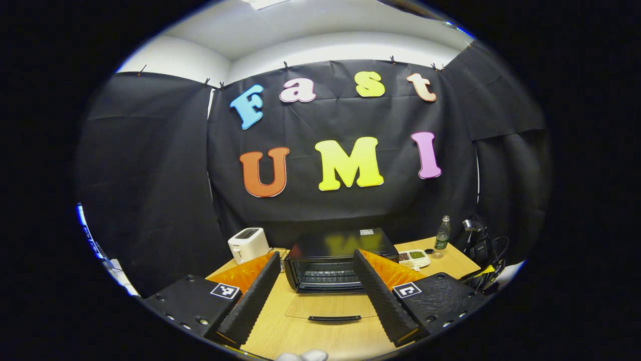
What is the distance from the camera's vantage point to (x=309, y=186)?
0.791 m

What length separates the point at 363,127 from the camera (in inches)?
30.43

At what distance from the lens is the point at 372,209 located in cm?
75.2

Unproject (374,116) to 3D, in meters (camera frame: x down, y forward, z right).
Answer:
(-0.421, 0.760, 0.304)

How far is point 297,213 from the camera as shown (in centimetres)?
79.2

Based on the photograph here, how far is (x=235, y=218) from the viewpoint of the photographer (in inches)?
34.07

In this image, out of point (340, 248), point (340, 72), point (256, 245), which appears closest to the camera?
point (340, 248)

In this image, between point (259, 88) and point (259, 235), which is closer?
point (259, 235)

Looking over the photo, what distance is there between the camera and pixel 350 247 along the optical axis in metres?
0.426

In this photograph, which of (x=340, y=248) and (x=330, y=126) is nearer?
(x=340, y=248)

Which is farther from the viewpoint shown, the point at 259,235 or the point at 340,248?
the point at 259,235

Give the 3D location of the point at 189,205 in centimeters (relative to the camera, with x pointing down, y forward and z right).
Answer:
(13.7, 66.7, -72.3)

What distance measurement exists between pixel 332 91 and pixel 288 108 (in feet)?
0.925

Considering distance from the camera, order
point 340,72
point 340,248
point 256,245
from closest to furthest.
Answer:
point 340,248
point 256,245
point 340,72

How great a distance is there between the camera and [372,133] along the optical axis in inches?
30.26

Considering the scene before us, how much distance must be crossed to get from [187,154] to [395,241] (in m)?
1.298

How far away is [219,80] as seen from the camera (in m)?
0.877

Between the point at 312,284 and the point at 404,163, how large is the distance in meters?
0.742

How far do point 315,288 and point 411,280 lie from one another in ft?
1.501

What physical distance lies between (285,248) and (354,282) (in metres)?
0.492

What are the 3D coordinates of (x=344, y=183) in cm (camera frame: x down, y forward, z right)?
(-0.2, 77.8, 13.0)

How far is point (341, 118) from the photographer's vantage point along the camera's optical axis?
78.2 cm

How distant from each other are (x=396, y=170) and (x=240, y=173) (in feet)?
2.809
